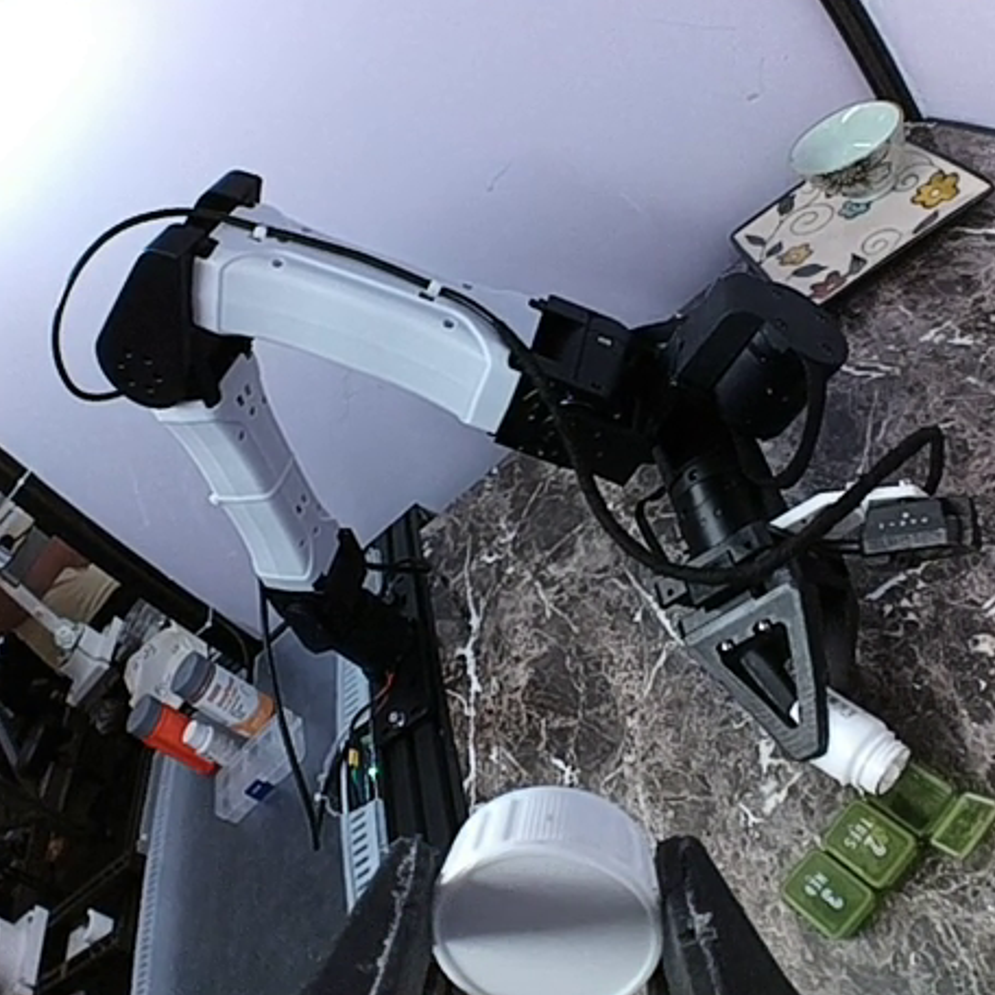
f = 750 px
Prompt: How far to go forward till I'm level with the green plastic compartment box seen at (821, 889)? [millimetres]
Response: 119

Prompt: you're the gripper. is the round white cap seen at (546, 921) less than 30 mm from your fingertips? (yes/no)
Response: yes

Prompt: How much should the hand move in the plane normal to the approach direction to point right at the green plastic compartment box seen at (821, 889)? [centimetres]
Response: right 12, down 19

